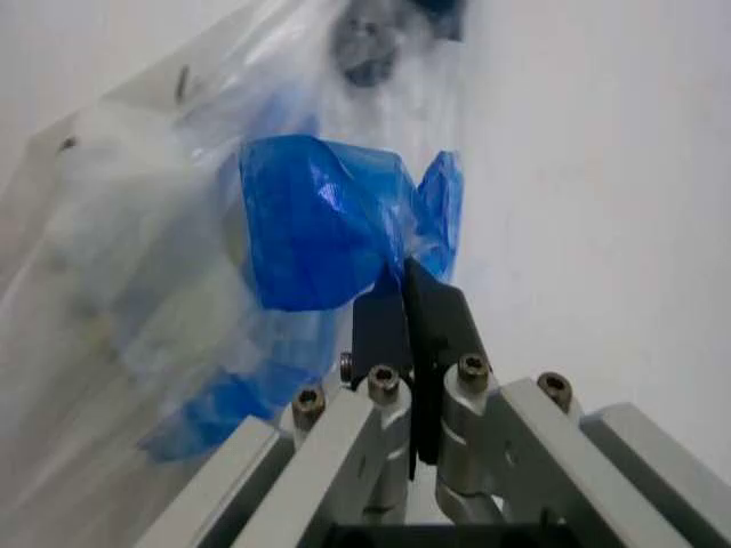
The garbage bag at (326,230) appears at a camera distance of 12.8cm.
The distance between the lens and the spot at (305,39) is 22.8cm.
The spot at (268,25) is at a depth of 23.2cm.
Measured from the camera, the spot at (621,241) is 22.9cm away.
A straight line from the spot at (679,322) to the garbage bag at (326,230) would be 23.7cm long.
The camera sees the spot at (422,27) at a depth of 21.7cm.
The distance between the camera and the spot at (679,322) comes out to 23.0cm.
